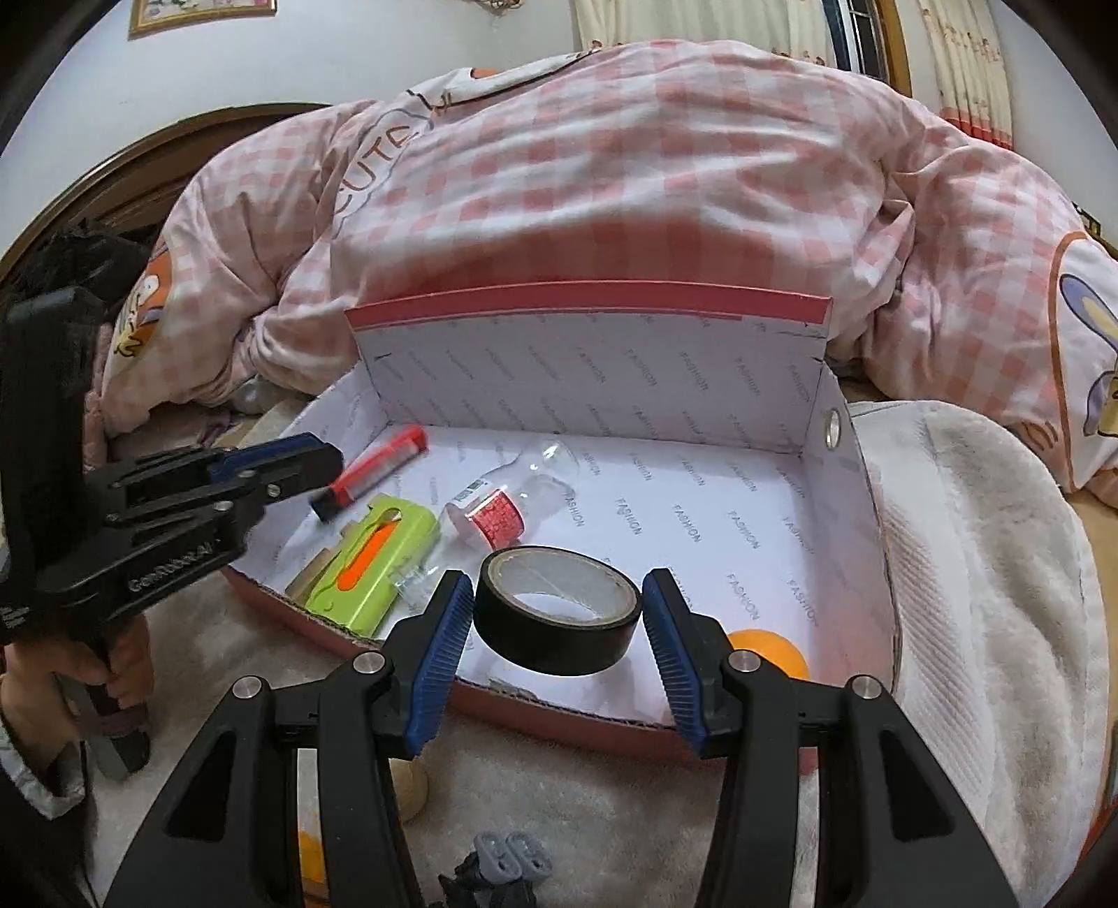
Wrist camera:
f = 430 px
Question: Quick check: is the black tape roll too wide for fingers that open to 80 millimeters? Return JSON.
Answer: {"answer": false}

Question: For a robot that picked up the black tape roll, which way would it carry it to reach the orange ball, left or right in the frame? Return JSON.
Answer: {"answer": "right"}

